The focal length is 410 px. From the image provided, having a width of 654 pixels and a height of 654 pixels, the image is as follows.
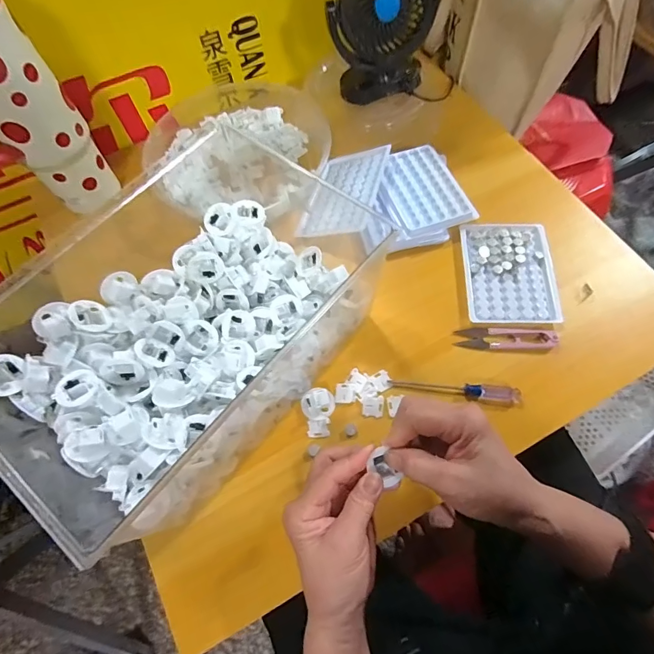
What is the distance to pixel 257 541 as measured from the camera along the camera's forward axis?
1.156 ft

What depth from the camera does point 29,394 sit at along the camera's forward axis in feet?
1.11

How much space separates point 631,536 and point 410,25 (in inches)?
22.17

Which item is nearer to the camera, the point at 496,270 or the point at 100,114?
the point at 496,270

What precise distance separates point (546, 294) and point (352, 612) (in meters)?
0.36

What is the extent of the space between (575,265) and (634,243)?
36.21 inches

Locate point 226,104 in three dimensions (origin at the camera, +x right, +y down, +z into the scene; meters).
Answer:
(-0.141, -0.314, 0.607)

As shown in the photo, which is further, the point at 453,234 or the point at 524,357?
the point at 453,234

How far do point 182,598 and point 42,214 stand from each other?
1.620 ft

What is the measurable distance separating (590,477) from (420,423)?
12.30 inches

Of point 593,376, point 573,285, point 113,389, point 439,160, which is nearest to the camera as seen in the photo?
point 113,389

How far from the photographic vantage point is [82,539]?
0.29 meters

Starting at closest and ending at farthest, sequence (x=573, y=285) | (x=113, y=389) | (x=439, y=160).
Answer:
(x=113, y=389), (x=573, y=285), (x=439, y=160)

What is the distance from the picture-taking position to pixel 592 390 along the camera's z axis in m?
0.40

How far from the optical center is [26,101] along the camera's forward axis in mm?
415

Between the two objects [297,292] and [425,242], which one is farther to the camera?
[425,242]

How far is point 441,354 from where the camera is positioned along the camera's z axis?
41.6 cm

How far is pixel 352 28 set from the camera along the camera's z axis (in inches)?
19.54

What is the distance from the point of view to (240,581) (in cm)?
33.9

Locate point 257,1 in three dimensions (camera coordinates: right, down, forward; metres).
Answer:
(-0.085, -0.408, 0.546)

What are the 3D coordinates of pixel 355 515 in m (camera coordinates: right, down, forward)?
(0.023, 0.145, 0.302)

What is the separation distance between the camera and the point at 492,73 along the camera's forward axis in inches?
21.65

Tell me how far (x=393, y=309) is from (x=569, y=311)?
0.19 meters
